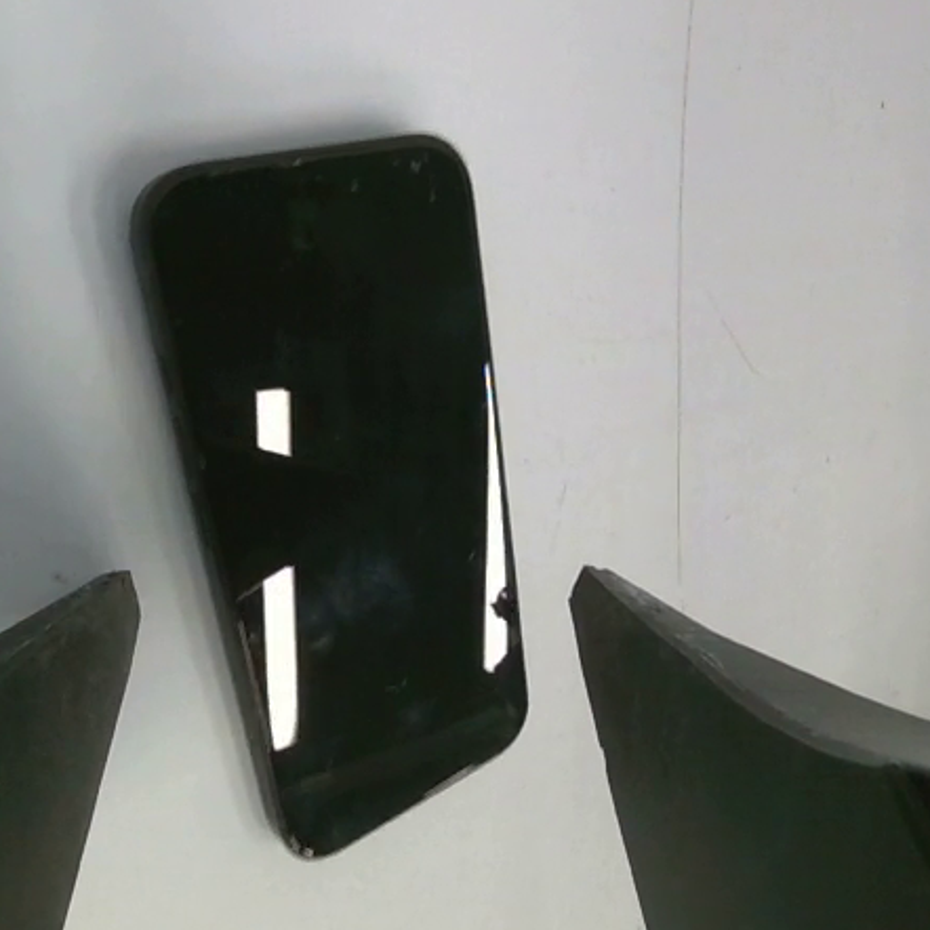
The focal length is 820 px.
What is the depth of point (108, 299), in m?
0.145
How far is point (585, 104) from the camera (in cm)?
19.7
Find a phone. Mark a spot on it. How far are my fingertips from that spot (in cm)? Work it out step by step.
Where the fingertips would meet: at (348, 574), depth ~ 14.9 cm
Phone: at (331, 470), depth ~ 16.9 cm
Forward = object depth - fingertip depth = 16.9 - 14.9 = 2.0 cm
Right of the fingertips ~ -0.4 cm
Down from the fingertips ~ -1.9 cm
Straight-line distance = sqrt(forward**2 + right**2 + down**2) = sqrt(2.0**2 + (-0.4)**2 + (-1.9)**2) = 2.8 cm
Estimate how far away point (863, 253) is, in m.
0.274
